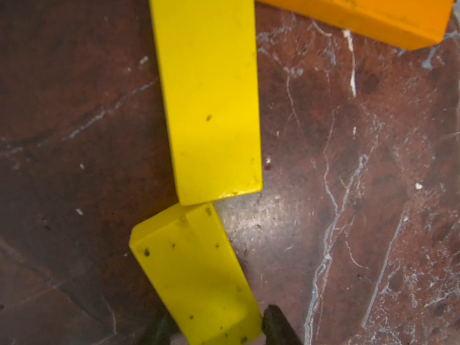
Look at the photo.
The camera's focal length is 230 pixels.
For the tool tip to get to the flat yellow stem-end block, move it 8 mm to the left, 20 mm up and 3 mm back.
